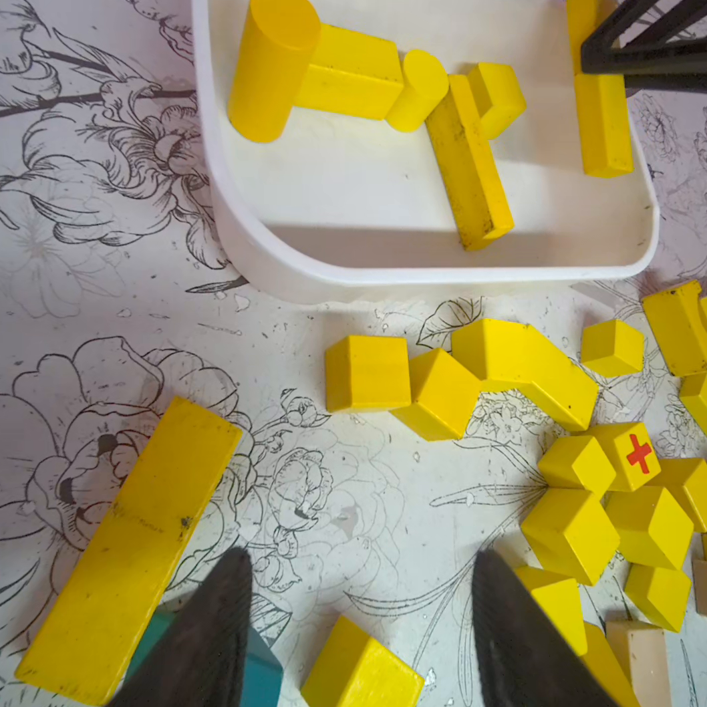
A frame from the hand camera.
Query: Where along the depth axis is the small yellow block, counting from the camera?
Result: 16.2 centimeters
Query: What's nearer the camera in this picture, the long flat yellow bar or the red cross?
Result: the long flat yellow bar
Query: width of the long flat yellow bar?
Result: 2.9 centimeters
